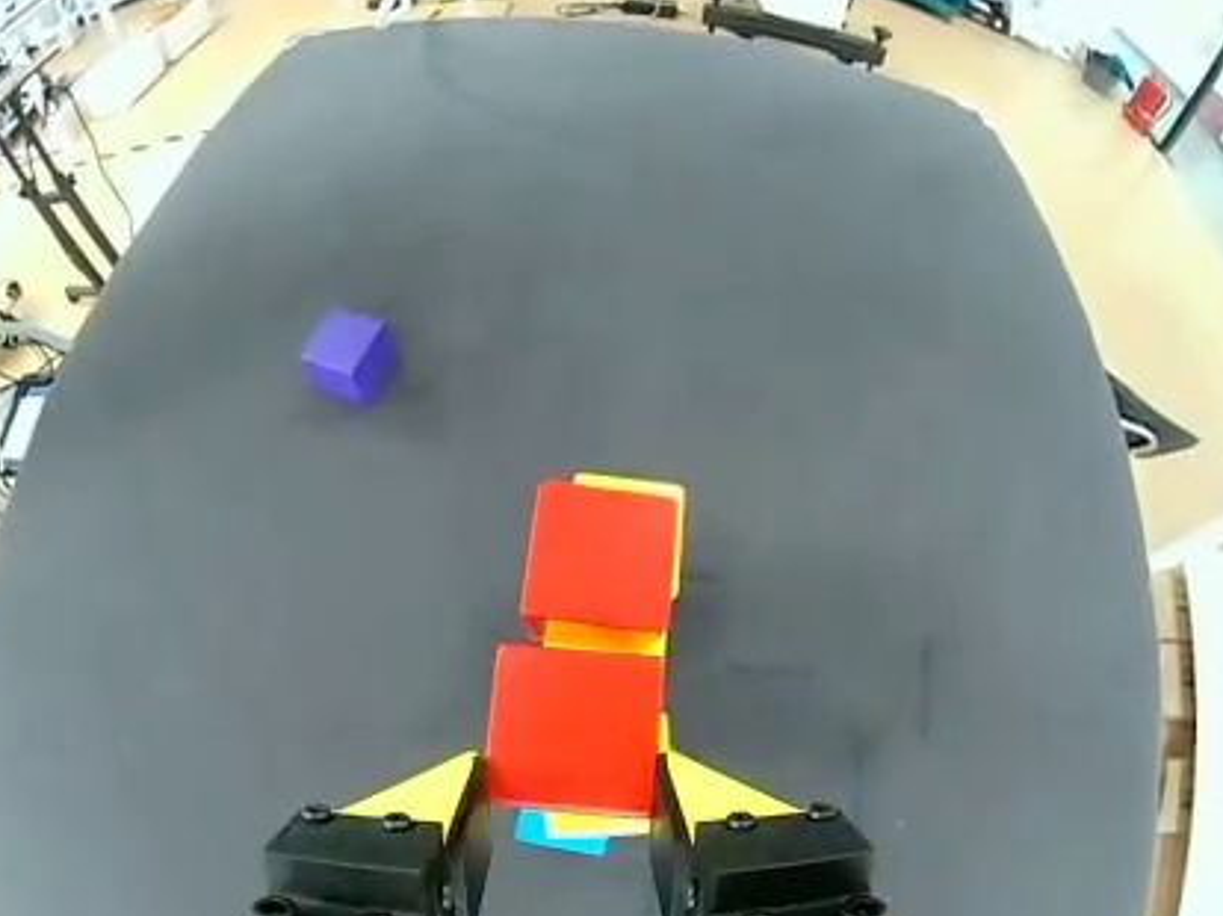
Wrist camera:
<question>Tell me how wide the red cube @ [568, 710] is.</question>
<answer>3.0 cm</answer>
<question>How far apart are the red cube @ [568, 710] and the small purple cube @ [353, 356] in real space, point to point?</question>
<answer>20.2 cm</answer>
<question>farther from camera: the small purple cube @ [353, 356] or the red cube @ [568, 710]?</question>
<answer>the small purple cube</answer>
